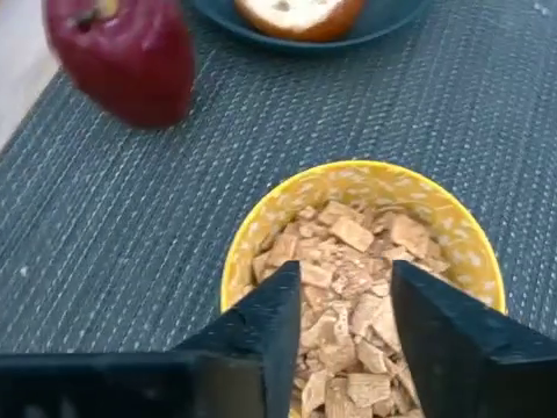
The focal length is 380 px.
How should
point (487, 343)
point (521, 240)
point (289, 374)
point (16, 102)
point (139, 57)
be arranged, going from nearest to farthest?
point (487, 343)
point (289, 374)
point (139, 57)
point (521, 240)
point (16, 102)

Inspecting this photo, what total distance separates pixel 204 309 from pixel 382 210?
11.6cm

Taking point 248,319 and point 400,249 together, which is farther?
point 400,249

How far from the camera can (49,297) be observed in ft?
0.740

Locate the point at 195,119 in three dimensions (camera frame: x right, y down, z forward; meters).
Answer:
(-0.054, -0.060, 0.255)

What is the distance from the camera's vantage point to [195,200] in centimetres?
24.0

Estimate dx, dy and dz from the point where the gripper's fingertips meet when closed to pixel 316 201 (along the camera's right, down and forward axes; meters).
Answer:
(-0.002, -0.024, 0.073)

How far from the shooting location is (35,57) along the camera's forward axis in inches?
10.63

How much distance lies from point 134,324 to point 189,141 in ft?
0.383

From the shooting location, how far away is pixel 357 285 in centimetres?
17.2

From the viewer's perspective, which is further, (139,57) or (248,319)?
(139,57)

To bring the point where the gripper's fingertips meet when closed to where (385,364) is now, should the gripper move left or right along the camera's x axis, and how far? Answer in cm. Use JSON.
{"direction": "right", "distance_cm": 2.8}

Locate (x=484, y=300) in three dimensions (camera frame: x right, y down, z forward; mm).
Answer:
(98, 43, 169)

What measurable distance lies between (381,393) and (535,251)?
5.83 inches

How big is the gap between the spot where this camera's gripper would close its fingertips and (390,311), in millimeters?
77

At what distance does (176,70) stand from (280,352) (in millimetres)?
170

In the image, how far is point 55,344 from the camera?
219mm

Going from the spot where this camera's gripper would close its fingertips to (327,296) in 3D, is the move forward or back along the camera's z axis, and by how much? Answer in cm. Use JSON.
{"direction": "forward", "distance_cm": 6.4}

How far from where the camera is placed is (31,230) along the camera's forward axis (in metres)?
0.237

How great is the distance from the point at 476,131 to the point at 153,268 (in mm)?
229

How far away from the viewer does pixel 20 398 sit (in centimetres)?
3.8

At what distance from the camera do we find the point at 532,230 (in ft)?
0.753

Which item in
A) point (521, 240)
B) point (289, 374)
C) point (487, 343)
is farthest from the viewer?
point (521, 240)

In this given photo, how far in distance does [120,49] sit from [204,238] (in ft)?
0.360

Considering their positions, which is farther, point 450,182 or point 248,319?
point 450,182

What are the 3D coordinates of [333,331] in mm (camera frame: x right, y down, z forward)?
(25, 55, 166)

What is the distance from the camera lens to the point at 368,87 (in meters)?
0.258
